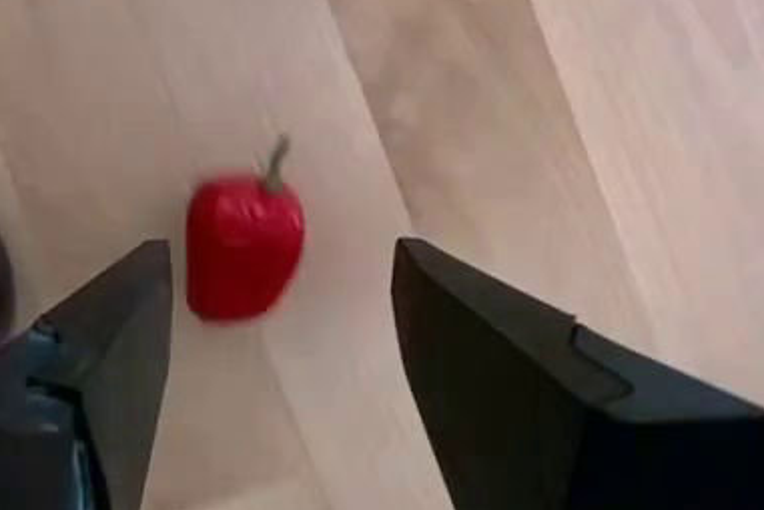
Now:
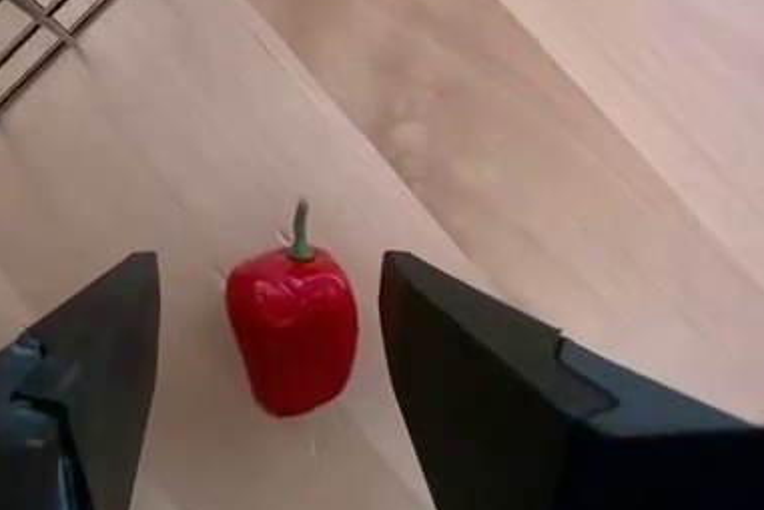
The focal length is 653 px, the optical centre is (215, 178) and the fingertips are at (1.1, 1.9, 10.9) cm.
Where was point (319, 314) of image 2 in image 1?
[269, 243]
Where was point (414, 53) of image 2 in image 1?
[437, 30]
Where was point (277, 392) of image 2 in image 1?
[209, 300]
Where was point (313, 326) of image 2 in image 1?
[260, 252]
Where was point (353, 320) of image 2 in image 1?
[297, 256]
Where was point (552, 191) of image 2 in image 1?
[511, 200]
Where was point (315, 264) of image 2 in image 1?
[280, 198]
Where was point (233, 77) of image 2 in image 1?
out of view
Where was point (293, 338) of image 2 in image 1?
[239, 258]
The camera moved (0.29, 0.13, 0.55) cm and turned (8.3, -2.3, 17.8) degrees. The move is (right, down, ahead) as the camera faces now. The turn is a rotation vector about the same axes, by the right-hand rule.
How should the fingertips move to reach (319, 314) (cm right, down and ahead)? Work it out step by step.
Match in image 1: (269, 243)
Lens distortion: small
With the camera's turn undone = (269, 243) rotated by (-8.3, 2.3, -17.8) degrees = (329, 315)
Shift in x = 329 - 319 = 10 px
Pixels from centre = 329 - 215 = 114 px
Depth = (focal length * move right - pixels from centre * move ahead) / shift = (653 * 0.29 - 114 * 0.55) / 10 = (189.37 - 62.7) / 10 = 126.67 / 10 = 12.7 cm
Right of the camera = (x - centre x) * depth / focal length = (319 - 215) * 12.7 / 653 = 2.0 cm
Down from the camera = (y - centre y) * depth / focal length = (314 - 178) * 12.7 / 653 = 2.6 cm
From the fingertips = (right, down, depth) - fingertips = (2.0, 2.6, 12.7) - (1.1, 1.9, 10.9) = (0.9, 0.7, 1.8) cm
Between the fingers? maybe
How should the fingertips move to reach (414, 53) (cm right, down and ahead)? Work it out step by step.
Match in image 1: (437, 30)
Lens distortion: small
With the camera's turn undone = (437, 30) rotated by (-8.3, 2.3, -17.8) degrees = (418, 61)
Shift in y = 61 - 53 = 8 px, too small to triangulate
Estimated depth ~ 16.4 cm
Right of the camera = (x - centre x) * depth / focal length = (414 - 215) * 16.4 / 653 = 5.0 cm
Down from the camera = (y - centre y) * depth / focal length = (53 - 178) * 16.4 / 653 = -3.1 cm
From the fingertips = (right, down, depth) - fingertips = (5.0, -3.1, 16.4) - (1.1, 1.9, 10.9) = (3.9, -5.0, 5.5) cm
Between the fingers? no
